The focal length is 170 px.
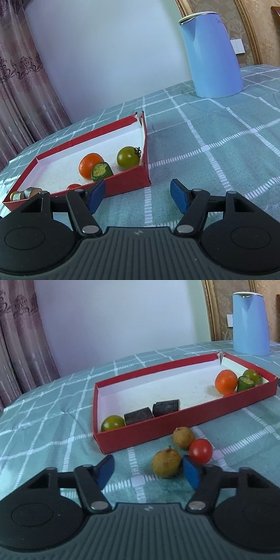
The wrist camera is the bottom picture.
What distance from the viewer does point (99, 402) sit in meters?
0.308

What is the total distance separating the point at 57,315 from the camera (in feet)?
3.129

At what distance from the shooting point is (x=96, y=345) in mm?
1092

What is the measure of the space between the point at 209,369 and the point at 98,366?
1.387ft

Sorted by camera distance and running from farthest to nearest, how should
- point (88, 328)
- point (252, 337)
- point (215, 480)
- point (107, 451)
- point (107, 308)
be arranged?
point (88, 328) > point (107, 308) > point (252, 337) > point (107, 451) > point (215, 480)

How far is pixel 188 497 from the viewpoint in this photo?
0.419 ft

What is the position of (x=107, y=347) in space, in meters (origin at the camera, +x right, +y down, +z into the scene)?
(-0.232, -0.519, 1.097)

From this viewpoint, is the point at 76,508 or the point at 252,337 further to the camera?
the point at 252,337

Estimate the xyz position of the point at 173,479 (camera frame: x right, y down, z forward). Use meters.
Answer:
(0.031, 0.057, 0.149)

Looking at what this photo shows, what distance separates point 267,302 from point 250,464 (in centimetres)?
131.5

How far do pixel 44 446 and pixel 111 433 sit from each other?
5.41 inches

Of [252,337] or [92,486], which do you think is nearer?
[92,486]

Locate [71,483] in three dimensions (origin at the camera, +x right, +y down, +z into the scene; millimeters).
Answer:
(-40, 37, 87)

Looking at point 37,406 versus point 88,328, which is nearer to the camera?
point 37,406

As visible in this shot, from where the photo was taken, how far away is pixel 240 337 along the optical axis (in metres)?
0.440

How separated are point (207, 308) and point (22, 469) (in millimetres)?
1144

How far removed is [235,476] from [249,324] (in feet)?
1.799

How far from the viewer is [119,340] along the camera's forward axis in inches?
42.04

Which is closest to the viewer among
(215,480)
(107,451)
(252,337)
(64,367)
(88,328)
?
(215,480)

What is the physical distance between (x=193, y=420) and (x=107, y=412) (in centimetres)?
14.9

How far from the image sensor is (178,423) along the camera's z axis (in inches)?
7.64

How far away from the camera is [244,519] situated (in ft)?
0.146

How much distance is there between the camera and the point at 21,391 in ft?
2.788
